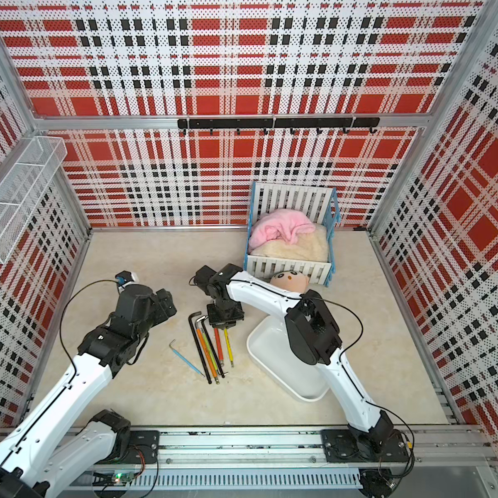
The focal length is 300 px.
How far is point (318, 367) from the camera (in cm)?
61.7
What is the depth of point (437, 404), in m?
0.82
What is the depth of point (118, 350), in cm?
53.3
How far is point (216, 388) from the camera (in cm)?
84.3
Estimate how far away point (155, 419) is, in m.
0.80
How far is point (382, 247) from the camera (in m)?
1.23
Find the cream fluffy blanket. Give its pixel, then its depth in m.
(312, 245), 1.063 m
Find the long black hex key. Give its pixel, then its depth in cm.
(190, 318), 97.1 cm
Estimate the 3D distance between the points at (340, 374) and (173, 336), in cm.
50.7
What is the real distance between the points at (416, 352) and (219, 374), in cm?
60.2
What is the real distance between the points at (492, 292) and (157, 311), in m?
0.81
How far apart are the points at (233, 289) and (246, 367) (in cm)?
30.9
